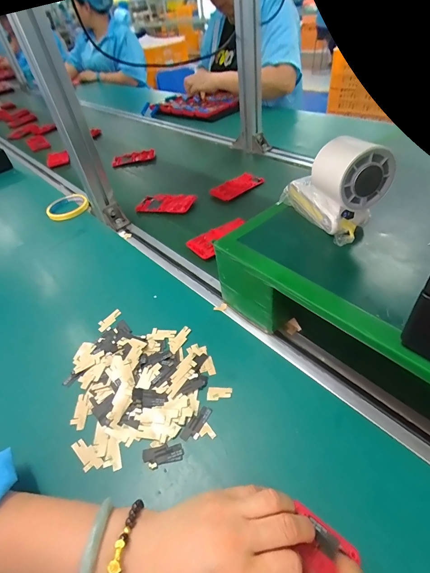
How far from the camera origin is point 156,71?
208.8 cm

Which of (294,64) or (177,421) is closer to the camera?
(177,421)

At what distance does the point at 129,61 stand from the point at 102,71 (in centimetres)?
15.5

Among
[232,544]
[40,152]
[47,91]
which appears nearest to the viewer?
[232,544]

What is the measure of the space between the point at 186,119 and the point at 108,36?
994mm

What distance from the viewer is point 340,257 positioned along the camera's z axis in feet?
1.150

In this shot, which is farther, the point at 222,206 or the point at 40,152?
the point at 40,152

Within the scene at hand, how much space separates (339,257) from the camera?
0.351 metres

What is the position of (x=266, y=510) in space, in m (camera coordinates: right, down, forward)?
(0.038, 0.167, 0.226)

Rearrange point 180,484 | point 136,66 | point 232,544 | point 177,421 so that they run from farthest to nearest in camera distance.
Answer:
point 136,66 → point 177,421 → point 180,484 → point 232,544

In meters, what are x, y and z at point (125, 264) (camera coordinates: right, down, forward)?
(-0.225, -0.055, 0.762)

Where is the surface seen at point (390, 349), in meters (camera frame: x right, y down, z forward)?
(0.142, 0.051, 0.245)

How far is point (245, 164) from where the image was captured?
85.1cm

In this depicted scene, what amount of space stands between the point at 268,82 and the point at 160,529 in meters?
1.123

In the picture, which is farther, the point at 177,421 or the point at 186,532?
the point at 177,421

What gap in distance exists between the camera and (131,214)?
649 millimetres

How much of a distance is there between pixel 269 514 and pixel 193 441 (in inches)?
4.28

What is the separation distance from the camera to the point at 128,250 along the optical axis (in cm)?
71.0

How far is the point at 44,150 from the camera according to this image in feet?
3.622

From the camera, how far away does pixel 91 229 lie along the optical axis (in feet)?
2.166

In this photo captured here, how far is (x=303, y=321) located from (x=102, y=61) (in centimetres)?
179.9

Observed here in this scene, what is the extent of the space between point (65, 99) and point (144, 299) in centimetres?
52.8

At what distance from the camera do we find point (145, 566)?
20.7 cm
